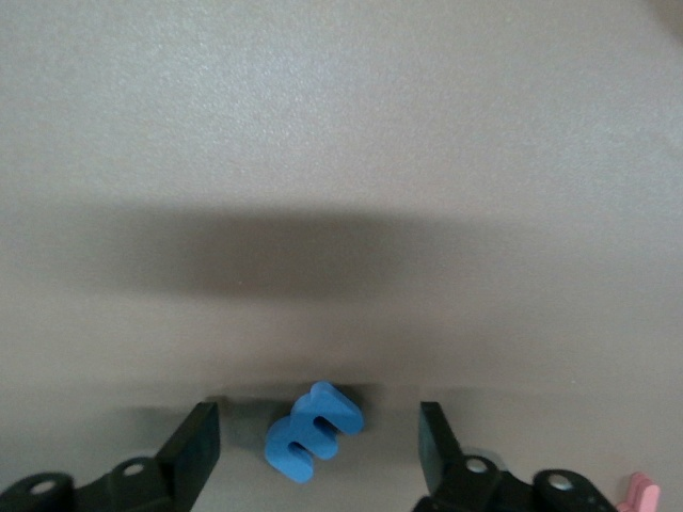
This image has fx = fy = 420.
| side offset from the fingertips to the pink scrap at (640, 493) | Right: 14.6 cm |
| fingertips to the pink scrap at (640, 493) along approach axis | 2.0 cm |
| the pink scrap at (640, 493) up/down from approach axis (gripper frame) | Down: 4.6 cm |
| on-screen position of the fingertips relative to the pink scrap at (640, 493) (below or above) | Above |
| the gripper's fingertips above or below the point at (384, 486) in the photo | Above |
